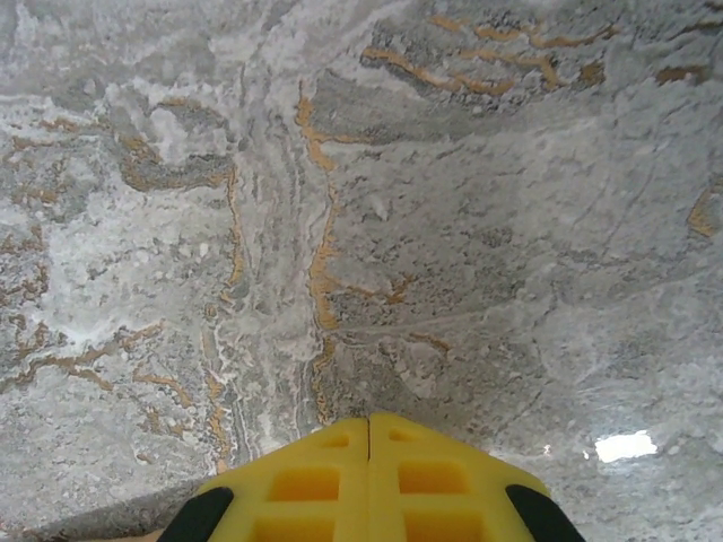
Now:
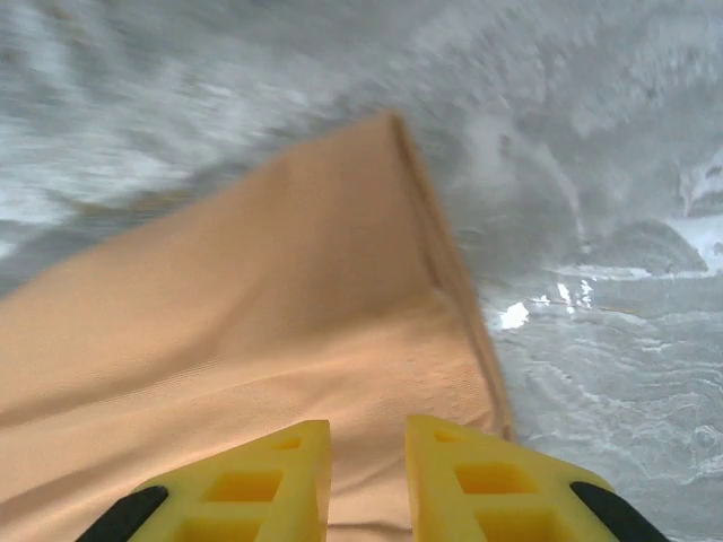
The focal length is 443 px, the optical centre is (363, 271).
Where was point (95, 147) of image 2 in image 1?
out of view
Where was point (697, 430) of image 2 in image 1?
out of view
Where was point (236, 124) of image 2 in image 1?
out of view
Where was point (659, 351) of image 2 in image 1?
out of view
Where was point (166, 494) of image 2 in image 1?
on the gripper
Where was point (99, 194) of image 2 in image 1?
out of view
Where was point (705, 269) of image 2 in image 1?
out of view
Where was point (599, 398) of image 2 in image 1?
out of view
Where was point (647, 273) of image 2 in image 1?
out of view
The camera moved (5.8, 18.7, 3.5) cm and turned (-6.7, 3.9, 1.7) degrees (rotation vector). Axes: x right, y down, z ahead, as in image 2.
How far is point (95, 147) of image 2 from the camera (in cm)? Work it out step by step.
Match in image 1: out of view, so can't triangulate
Depth ≈ 11.3 cm
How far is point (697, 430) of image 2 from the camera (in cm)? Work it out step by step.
Match in image 1: out of view, so can't triangulate
Depth ≈ 12.8 cm
